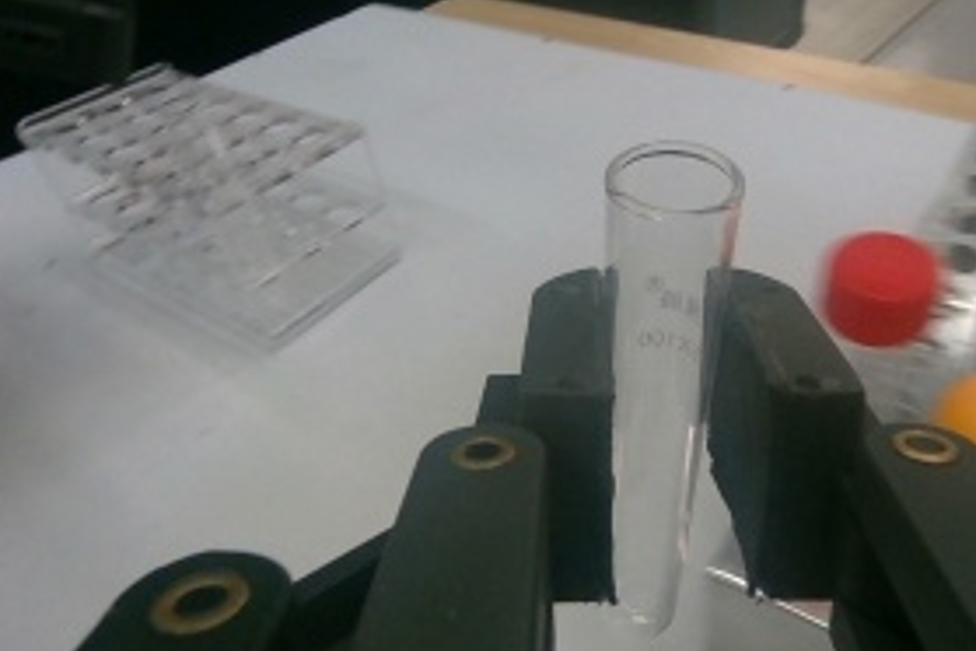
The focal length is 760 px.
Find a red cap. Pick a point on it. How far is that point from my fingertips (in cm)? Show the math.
Where the fingertips would meet: at (664, 387), depth ≈ 11.2 cm
Red cap: at (886, 264), depth ≈ 13.4 cm
Forward = object depth - fingertip depth = 13.4 - 11.2 = 2.2 cm
Right of the fingertips ≈ 4.1 cm
Down from the fingertips ≈ -2.0 cm
Distance = √(forward² + right² + down²) = √(2.2² + 4.1² + (-2.0)²) = 5.1 cm
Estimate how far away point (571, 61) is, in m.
0.549
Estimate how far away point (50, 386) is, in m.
0.328
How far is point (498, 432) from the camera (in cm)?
7.5
